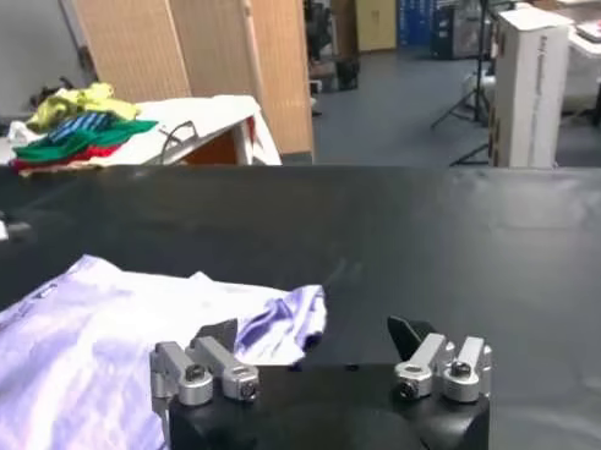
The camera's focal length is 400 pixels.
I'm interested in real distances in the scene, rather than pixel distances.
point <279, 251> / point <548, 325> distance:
25.5cm
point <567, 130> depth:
276.6cm
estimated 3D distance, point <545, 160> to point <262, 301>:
111.5cm
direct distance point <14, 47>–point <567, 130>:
434.1cm
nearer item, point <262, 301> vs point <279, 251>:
point <262, 301>
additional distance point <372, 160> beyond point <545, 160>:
170.0cm
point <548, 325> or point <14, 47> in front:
point <548, 325>
